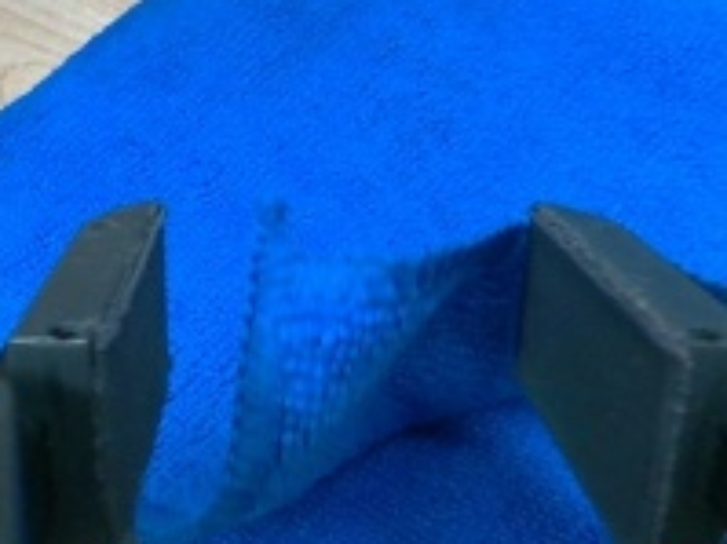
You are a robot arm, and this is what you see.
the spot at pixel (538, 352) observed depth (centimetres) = 9
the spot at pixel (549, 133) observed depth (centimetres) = 16
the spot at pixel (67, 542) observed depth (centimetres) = 7
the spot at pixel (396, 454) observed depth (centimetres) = 12
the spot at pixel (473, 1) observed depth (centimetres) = 17
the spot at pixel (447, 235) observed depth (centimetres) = 15
